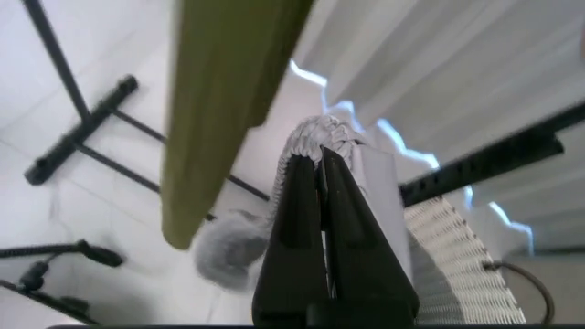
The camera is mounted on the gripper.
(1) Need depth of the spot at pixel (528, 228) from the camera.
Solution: 1.307 meters.
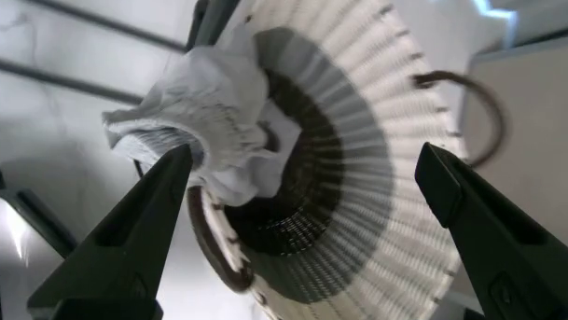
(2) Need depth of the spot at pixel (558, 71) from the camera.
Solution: 0.829 meters.
